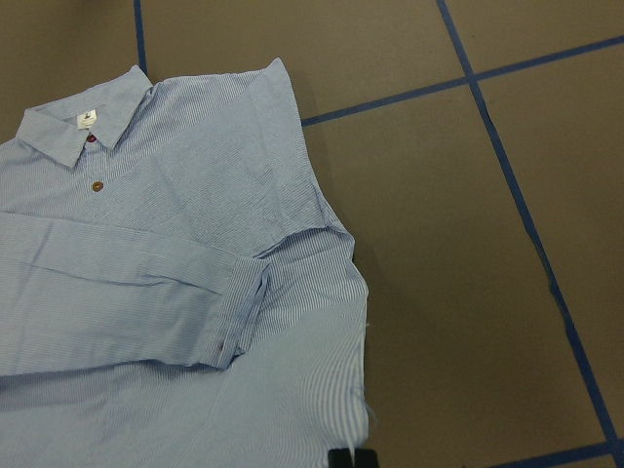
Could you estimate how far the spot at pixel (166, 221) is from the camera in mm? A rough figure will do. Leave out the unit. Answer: 516
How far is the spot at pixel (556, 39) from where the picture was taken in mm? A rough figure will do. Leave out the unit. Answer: 530
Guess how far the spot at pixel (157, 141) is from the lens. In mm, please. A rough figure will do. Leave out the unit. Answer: 552
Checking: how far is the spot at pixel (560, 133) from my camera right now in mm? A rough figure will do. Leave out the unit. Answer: 492
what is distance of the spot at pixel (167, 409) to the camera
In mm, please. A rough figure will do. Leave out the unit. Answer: 451
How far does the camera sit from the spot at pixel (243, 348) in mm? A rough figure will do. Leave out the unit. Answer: 461
